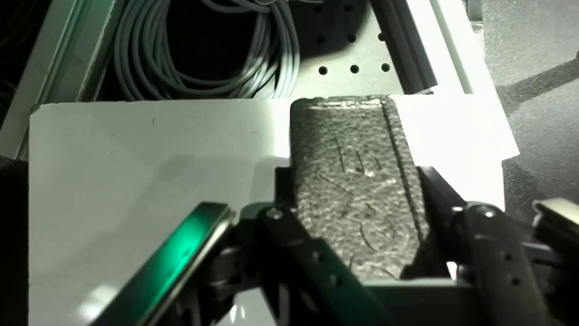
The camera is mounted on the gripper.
depth of point (493, 73)
Tell me briefly. The z-distance from the camera to point (493, 73) is 328mm.
Is it the case that point (549, 8) lies farther from the camera than point (481, 91)? Reply YES or NO. YES.
So which is further, point (281, 92) or point (76, 212)? Tell me briefly. Of the pair point (281, 92) and point (76, 212), the one farther out is point (281, 92).
